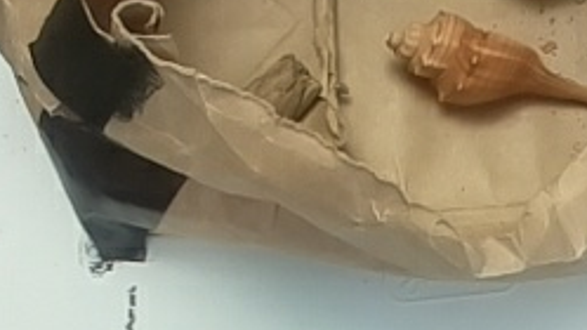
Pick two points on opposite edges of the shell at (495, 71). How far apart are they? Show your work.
Physical size ≈ 2.5 cm
Edges: (482, 106), (509, 38)
Apparent size = √((509 − 482)² + (106 − 38)²) = 73 px
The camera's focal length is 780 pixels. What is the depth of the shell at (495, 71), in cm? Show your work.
Distance from the camera = focal length × physical size / apparent size = 780 × 2.5 / 73 = 26.7 cm
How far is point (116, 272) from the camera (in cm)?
29.2
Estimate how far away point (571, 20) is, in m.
0.293
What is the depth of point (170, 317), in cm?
28.9
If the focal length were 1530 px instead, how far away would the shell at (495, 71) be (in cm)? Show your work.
Distance from the camera = focal length × physical size / apparent size = 1530 × 2.5 / 73 = 52.4 cm
